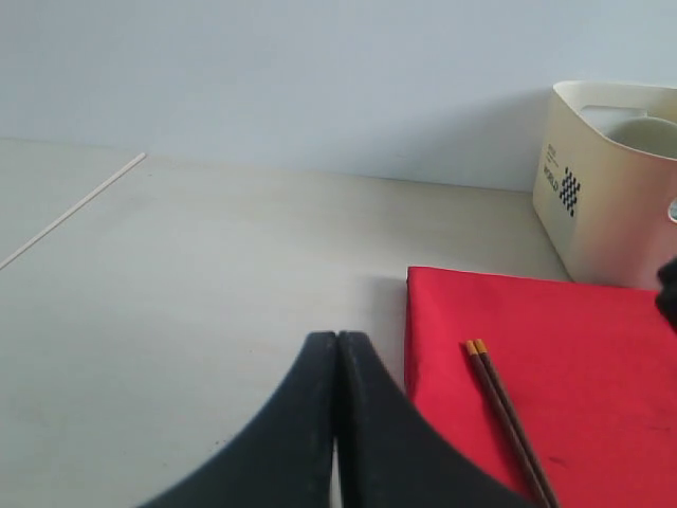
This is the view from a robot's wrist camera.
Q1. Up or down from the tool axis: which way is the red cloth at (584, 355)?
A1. Down

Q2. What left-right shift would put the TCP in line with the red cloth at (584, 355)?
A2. Right by 18.6 centimeters

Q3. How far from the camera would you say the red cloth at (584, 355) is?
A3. Around 39.8 centimeters

